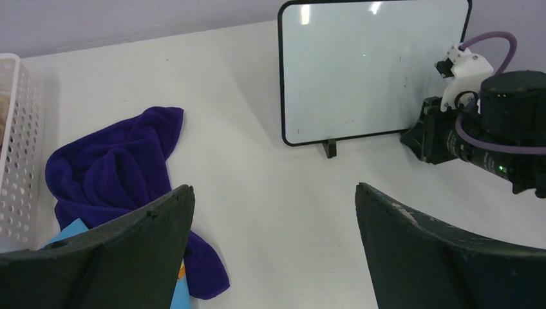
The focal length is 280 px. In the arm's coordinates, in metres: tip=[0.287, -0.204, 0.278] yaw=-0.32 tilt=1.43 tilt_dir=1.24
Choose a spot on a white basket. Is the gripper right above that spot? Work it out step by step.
White basket: pixel (21, 145)
Where the gripper would land: (254, 271)
Offset right in the picture: about -0.321 m
Offset up in the picture: about 0.144 m
Picture right, in the arm's axes = (cos(yaw), sin(yaw)) = (cos(-0.32), sin(-0.32)) = (0.949, -0.315)
Picture up, in the arm's axes = (-sin(yaw), cos(yaw)) = (0.315, 0.949)
Move = offset right * picture right + offset up * picture up = -0.321 * (0.949, -0.315) + 0.144 * (0.315, 0.949) = (-0.259, 0.238) m
New position = tip + move = (0.287, -0.204) + (-0.259, 0.238) = (0.028, 0.034) m
Distance to move = sqrt((-0.259)^2 + 0.238^2) = 0.352 m
Lined up (within 0.02 m)? 0.352 >= 0.02, so no
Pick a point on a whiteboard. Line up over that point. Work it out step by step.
Whiteboard: pixel (362, 48)
Where the gripper would land: (254, 271)
Offset right in the picture: about 0.141 m
Offset up in the picture: about 0.282 m
Picture right, in the arm's axes = (cos(yaw), sin(yaw)) = (cos(-0.32), sin(-0.32)) = (0.949, -0.315)
Picture up, in the arm's axes = (-sin(yaw), cos(yaw)) = (0.315, 0.949)
Move = offset right * picture right + offset up * picture up = 0.141 * (0.949, -0.315) + 0.282 * (0.315, 0.949) = (0.223, 0.223) m
New position = tip + move = (0.287, -0.204) + (0.223, 0.223) = (0.510, 0.019) m
Distance to move = sqrt(0.223^2 + 0.223^2) = 0.315 m
Lined up already (within 0.02 m)? 0.315 >= 0.02, so no
